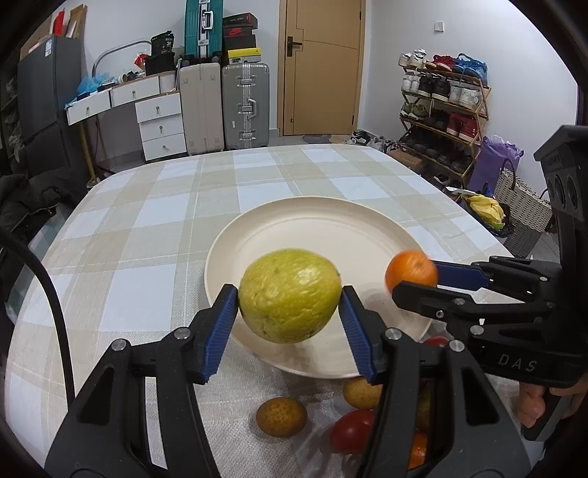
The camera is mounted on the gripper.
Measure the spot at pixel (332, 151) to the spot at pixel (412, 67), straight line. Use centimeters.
184.4 cm

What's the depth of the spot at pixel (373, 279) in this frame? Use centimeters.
22.6 cm

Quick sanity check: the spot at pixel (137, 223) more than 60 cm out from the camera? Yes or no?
No

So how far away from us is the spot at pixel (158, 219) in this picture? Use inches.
12.3 in

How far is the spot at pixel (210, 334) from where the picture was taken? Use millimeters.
75 mm

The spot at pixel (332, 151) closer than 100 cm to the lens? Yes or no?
Yes

